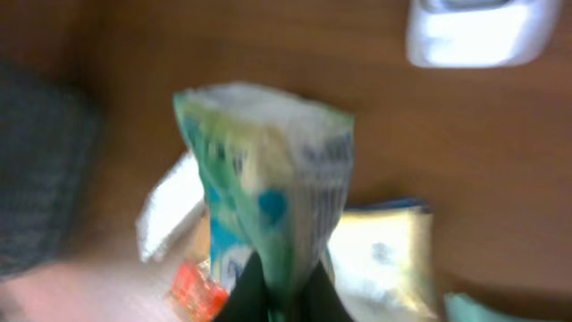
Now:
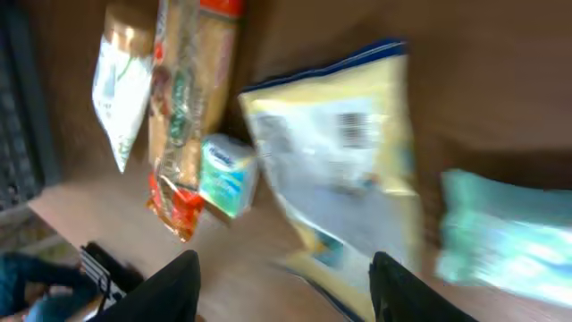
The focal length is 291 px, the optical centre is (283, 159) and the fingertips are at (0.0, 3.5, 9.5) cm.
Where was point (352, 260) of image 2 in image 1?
out of view
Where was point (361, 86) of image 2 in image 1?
[389, 224]
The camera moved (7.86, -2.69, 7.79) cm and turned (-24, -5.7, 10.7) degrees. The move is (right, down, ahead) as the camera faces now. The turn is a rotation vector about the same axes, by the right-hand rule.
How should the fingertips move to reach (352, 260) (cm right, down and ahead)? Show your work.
In image 1: out of view, so can't triangulate
Depth: about 22.1 cm
Right of the camera = (x - centre x) * depth / focal length = (352 - 283) * 22.1 / 291 = 5.2 cm
Down from the camera = (y - centre y) * depth / focal length = (260 - 159) * 22.1 / 291 = 7.7 cm
From the fingertips = (right, down, depth) - fingertips = (5.2, 7.7, 22.1) - (0.0, 3.5, 9.5) = (5.2, 4.2, 12.6) cm
Is that point where the fingertips would close? no
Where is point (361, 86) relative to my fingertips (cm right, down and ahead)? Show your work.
In image 1: (389, 224)
Lens distortion: small
With the camera's turn undone = (389, 224) rotated by (24, 5.7, -10.7) degrees = (424, 76)
Shift in x = 424 - 361 = 63 px
Pixels from centre = 424 - 283 = 141 px
Depth = (focal length * move right - pixels from centre * move ahead) / shift = (291 * 7.86 - 141 * 7.79) / 63 = (2287.26 - 1098.39) / 63 = 1188.87 / 63 = 18.9 cm
Right of the camera = (x - centre x) * depth / focal length = (361 - 283) * 18.9 / 291 = 5.1 cm
Down from the camera = (y - centre y) * depth / focal length = (86 - 159) * 18.9 / 291 = -4.7 cm
From the fingertips = (right, down, depth) - fingertips = (5.1, -4.7, 18.9) - (0.0, 3.5, 9.5) = (5.1, -8.2, 9.4) cm
Is that point where the fingertips would close? no
